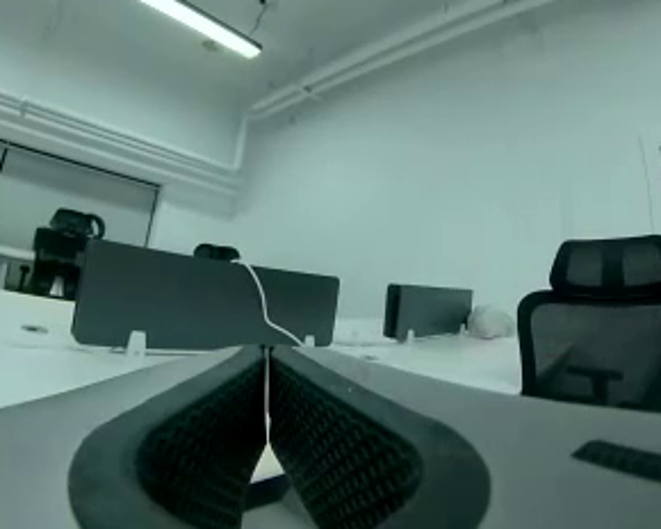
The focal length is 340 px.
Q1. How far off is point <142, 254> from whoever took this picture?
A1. Around 71.5 cm.

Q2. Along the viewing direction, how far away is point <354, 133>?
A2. Looks like 312.3 cm.

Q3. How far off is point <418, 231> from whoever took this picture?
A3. It's 262.8 cm away.

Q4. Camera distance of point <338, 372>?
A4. It's 9.8 cm away.

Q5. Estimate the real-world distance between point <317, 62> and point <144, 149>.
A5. Estimated: 213.1 cm.

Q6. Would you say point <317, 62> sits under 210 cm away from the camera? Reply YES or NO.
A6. NO.

